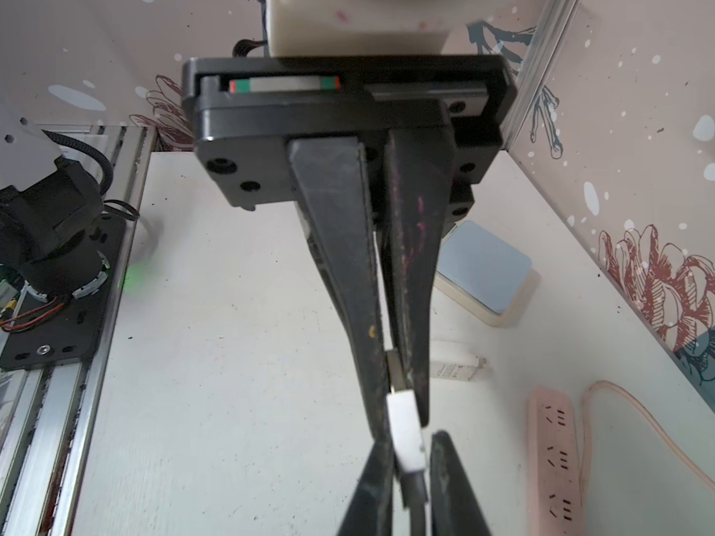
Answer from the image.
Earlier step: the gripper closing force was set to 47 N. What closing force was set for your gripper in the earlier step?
47 N
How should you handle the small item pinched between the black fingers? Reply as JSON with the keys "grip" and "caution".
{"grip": "hold it gently but steadily between the fingertips", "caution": "move slowly so the thin item does not slip or bend"}
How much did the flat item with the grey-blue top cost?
I can't tell from the photo.
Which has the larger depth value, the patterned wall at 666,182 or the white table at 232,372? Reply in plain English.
Between the patterned wall at 666,182 and the white table at 232,372, the more distant from the lens is the patterned wall.
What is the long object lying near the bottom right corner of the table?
It is a pink power strip with a cord.
